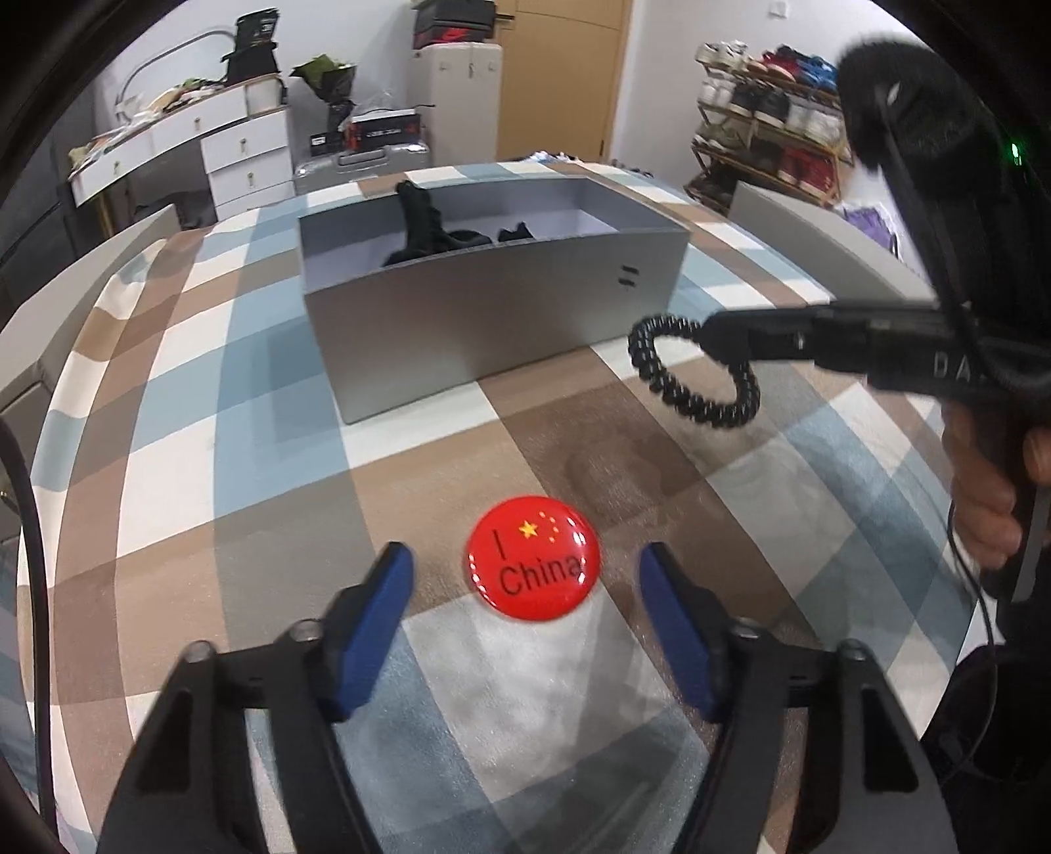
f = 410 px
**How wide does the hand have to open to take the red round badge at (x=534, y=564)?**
About 4.2cm.

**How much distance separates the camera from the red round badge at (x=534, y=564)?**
Its depth is about 12.4cm.

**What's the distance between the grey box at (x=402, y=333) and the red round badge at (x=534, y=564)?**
~9.5cm

